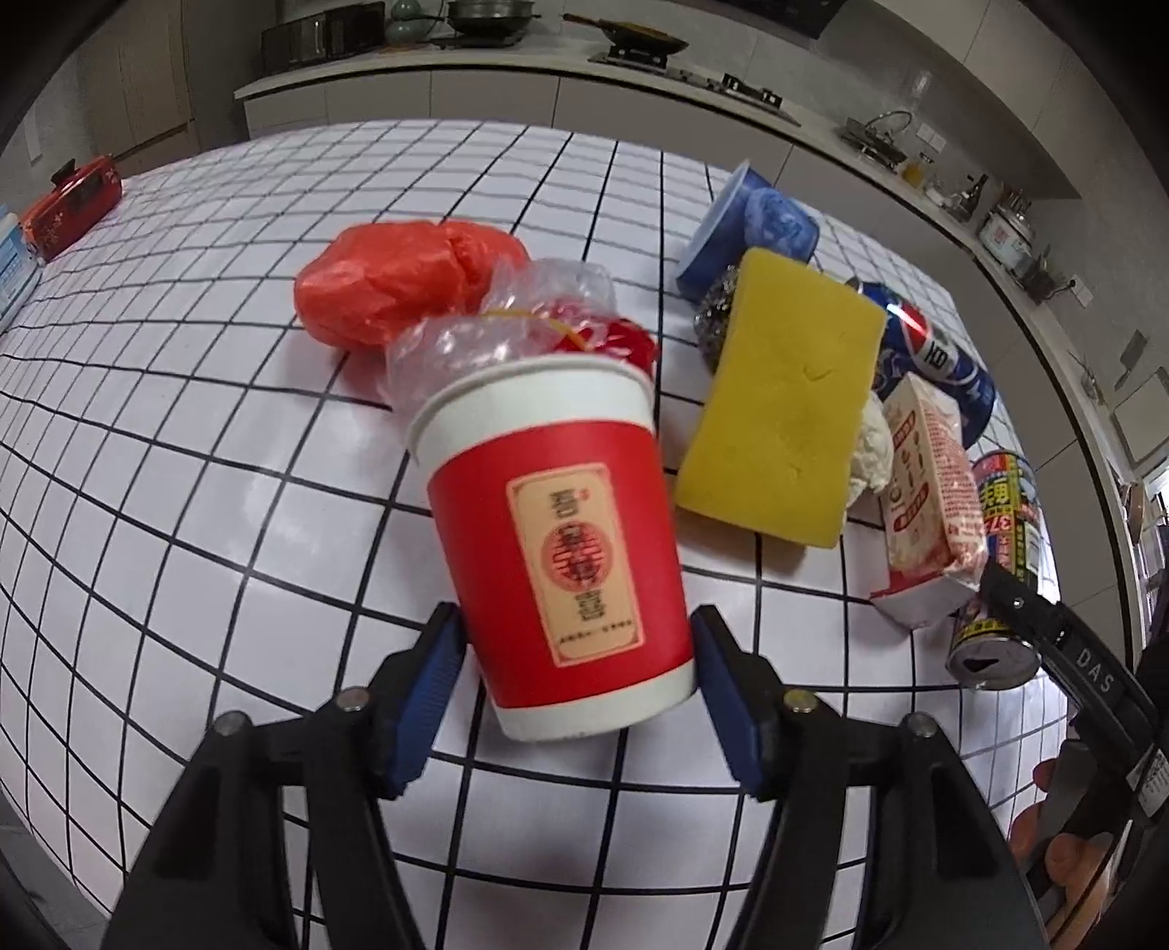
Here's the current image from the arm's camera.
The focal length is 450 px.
<question>I'm about to grab the red cup @ (538, 457). How wide is it in inches? Leave out the unit.</question>
<answer>2.2</answer>
<question>Guess how far the Pepsi can @ (915, 344) is from the lens. I need it in inches. Leave out the unit.</question>
<answer>6.4</answer>
<question>I'd like the distance from the camera to the red cup @ (538, 457). I need it in inches. Leave out the unit.</question>
<answer>3.7</answer>
